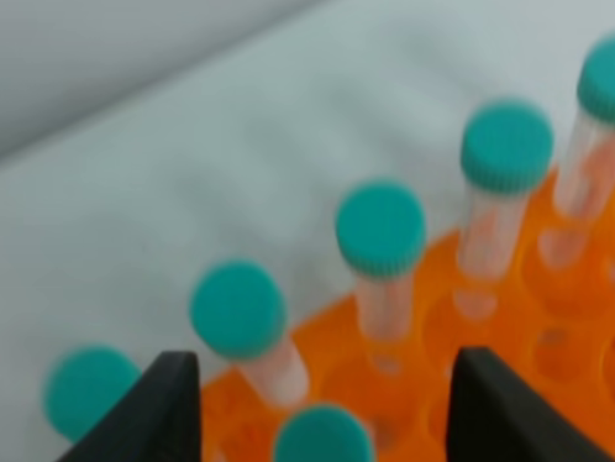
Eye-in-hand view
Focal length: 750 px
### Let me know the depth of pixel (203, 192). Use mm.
About 315 mm.

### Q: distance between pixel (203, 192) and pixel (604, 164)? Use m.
The distance is about 0.165 m.

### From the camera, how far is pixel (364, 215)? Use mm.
168 mm.

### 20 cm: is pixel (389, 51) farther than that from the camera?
Yep.

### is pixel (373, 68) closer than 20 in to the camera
Yep.

